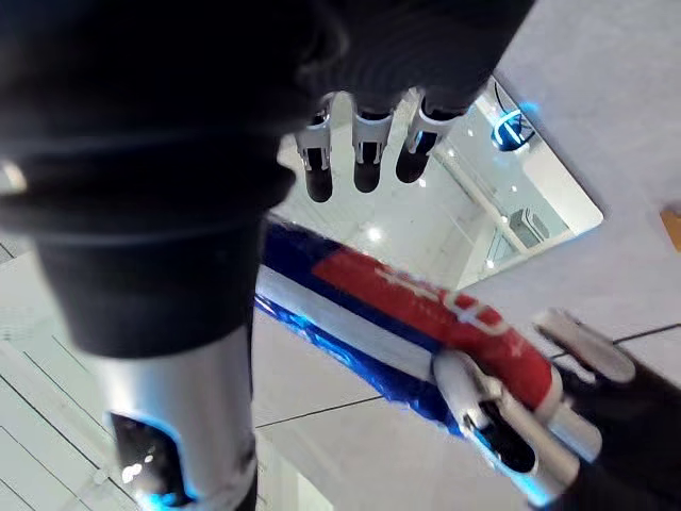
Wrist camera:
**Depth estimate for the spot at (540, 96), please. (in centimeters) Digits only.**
50.2

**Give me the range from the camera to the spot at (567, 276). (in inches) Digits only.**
24.0

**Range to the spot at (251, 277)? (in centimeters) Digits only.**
7.1

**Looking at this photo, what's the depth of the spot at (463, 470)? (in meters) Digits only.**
0.775

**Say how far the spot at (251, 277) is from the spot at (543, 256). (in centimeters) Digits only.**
68.4

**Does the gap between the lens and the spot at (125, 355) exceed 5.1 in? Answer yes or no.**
no

